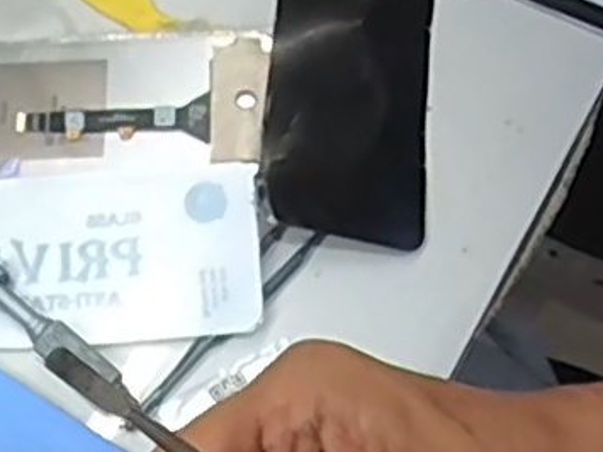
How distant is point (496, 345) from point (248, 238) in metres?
0.299

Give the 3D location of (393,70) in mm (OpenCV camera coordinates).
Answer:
(42, -71, 464)

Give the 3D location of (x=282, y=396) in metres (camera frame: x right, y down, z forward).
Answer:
(-0.005, 0.046, 0.272)

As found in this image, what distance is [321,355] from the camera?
0.281 meters

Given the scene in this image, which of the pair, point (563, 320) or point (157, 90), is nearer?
point (157, 90)

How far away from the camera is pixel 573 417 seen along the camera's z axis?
0.293 m

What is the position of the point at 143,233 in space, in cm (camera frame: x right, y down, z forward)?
(-6.7, 0.3, 41.9)

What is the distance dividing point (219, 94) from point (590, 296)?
36.19 inches

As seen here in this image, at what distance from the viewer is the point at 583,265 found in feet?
4.179

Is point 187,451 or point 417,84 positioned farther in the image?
point 417,84

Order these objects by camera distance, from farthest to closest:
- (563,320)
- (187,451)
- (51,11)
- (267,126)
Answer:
1. (563,320)
2. (51,11)
3. (267,126)
4. (187,451)

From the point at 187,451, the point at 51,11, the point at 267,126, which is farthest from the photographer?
the point at 51,11

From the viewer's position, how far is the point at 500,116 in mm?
462

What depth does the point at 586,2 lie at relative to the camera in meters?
0.484

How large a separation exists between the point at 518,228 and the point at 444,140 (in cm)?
5.2

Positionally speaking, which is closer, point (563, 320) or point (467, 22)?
point (467, 22)

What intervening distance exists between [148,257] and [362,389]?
6.76 inches

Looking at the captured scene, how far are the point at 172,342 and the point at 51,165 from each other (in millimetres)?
95

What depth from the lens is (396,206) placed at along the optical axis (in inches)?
17.08

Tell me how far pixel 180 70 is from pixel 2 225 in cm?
10.4

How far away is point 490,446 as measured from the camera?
0.873 feet

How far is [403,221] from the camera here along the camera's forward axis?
0.431 m

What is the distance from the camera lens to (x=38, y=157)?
0.430 metres
